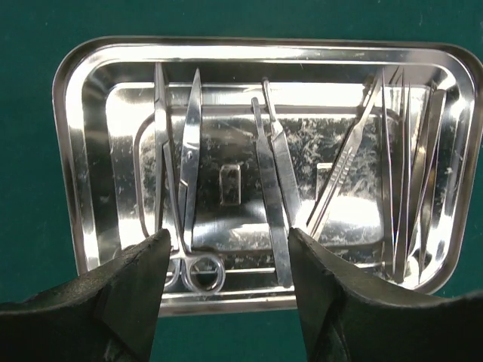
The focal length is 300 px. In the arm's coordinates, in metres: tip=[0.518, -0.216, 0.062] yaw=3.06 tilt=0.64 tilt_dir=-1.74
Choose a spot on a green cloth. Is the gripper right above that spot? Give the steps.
Green cloth: at (39, 30)
Spot straight below the gripper: (228, 209)
Error right in the image: about -0.102 m
Error up in the image: about 0.102 m
Image right, in the arm's axes = (cos(yaw), sin(yaw)) = (cos(3.06), sin(3.06)) = (-0.997, 0.082)
Image up, in the arm's axes = (-sin(yaw), cos(yaw)) = (-0.082, -0.997)
Move = error right * image right + error up * image up = -0.102 * (-0.997, 0.082) + 0.102 * (-0.082, -0.997) = (0.093, -0.110) m
Target = tip + move = (0.518, -0.216) + (0.093, -0.110) = (0.611, -0.326) m
Length of the move = sqrt(0.093^2 + (-0.110)^2) = 0.144 m
Lined up (within 0.02 m)? 0.144 >= 0.02, so no
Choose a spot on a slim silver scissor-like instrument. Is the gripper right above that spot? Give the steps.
Slim silver scissor-like instrument: at (185, 259)
Spot straight below the gripper: (228, 209)
Error right in the image: about -0.027 m
Error up in the image: about -0.033 m
Image right, in the arm's axes = (cos(yaw), sin(yaw)) = (cos(3.06), sin(3.06)) = (-0.997, 0.082)
Image up, in the arm's axes = (-sin(yaw), cos(yaw)) = (-0.082, -0.997)
Move = error right * image right + error up * image up = -0.027 * (-0.997, 0.082) + (-0.033) * (-0.082, -0.997) = (0.030, 0.031) m
Target = tip + move = (0.518, -0.216) + (0.030, 0.031) = (0.548, -0.185) m
Length of the move = sqrt(0.030^2 + 0.031^2) = 0.043 m
Lined up (within 0.02 m)? 0.043 >= 0.02, so no
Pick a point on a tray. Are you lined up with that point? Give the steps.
Tray: at (103, 93)
Spot straight below the gripper: (228, 209)
Error right in the image: about -0.071 m
Error up in the image: about 0.069 m
Image right, in the arm's axes = (cos(yaw), sin(yaw)) = (cos(3.06), sin(3.06)) = (-0.997, 0.082)
Image up, in the arm's axes = (-sin(yaw), cos(yaw)) = (-0.082, -0.997)
Move = error right * image right + error up * image up = -0.071 * (-0.997, 0.082) + 0.069 * (-0.082, -0.997) = (0.065, -0.075) m
Target = tip + move = (0.518, -0.216) + (0.065, -0.075) = (0.583, -0.291) m
Length of the move = sqrt(0.065^2 + (-0.075)^2) = 0.099 m
Lined up (within 0.02 m)? 0.099 >= 0.02, so no
